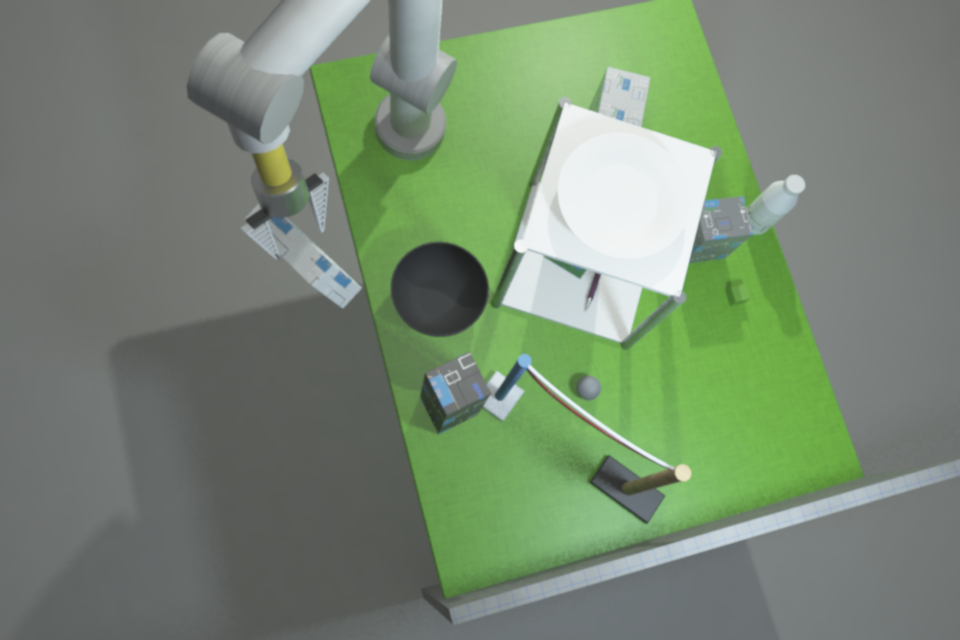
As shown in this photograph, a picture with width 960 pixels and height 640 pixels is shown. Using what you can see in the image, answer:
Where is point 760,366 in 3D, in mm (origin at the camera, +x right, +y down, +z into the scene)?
(460, 76, 1509)

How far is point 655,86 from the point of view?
1621 millimetres

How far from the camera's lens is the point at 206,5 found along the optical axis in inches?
88.91

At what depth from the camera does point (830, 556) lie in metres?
2.071

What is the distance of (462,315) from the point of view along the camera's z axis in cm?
146.8

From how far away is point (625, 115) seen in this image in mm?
1408

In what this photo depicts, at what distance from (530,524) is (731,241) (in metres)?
0.544

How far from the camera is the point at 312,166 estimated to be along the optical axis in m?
2.180

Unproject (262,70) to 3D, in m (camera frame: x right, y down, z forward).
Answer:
(-0.241, -0.277, 1.021)

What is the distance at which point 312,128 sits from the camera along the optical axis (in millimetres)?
2205

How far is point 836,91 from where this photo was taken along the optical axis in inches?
93.67

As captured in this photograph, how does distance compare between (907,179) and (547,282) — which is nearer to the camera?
(547,282)

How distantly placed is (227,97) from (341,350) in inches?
43.33

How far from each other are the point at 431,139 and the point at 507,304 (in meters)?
0.300

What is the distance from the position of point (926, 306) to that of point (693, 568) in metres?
0.878

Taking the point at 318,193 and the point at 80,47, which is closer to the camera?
the point at 318,193

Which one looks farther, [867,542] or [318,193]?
[867,542]
